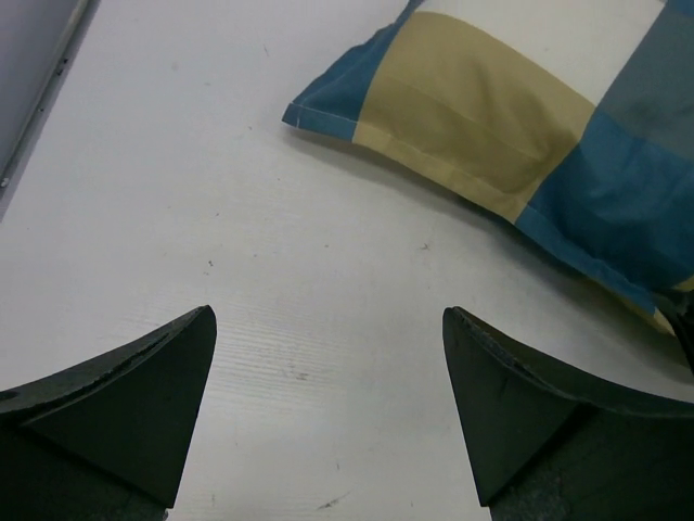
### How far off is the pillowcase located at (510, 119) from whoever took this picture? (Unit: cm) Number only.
37.3

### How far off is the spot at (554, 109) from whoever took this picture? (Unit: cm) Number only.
36.1

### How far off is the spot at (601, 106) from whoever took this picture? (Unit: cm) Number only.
36.0

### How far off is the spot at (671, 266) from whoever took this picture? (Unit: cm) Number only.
36.5

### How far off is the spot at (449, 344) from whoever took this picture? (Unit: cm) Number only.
14.3

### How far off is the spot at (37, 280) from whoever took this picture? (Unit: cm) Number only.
35.9

